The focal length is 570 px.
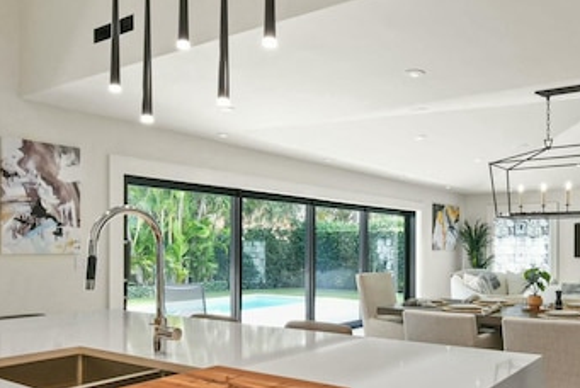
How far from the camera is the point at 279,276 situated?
22.4ft

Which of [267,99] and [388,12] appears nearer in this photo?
[388,12]

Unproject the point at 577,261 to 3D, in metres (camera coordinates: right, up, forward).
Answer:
(5.11, -1.18, 9.49)

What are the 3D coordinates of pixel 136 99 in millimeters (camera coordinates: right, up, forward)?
(-1050, 647, 4256)

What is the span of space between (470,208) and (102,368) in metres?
9.80

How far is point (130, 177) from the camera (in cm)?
513

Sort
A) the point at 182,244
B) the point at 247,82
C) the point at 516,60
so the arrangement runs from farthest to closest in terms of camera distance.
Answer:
the point at 182,244, the point at 247,82, the point at 516,60

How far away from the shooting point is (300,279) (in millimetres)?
7171

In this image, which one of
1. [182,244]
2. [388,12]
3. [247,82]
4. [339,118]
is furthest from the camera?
[182,244]

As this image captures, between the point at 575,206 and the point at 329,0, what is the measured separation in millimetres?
8541

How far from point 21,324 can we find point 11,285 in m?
1.60

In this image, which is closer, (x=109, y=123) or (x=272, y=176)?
(x=109, y=123)

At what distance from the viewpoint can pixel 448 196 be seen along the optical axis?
34.2 feet

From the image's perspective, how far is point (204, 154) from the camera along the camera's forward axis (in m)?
5.74

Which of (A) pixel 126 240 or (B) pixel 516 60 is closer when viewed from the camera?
(B) pixel 516 60

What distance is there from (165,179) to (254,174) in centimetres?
122

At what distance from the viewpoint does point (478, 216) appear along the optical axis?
35.4 ft

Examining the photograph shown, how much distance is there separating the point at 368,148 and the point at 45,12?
3.42m

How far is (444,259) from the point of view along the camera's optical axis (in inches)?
396

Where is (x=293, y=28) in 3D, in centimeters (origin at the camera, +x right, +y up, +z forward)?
(3, 79, 284)

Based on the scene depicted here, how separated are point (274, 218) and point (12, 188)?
303 cm

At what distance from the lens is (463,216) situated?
10915 mm

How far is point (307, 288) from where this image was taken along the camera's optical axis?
23.8ft
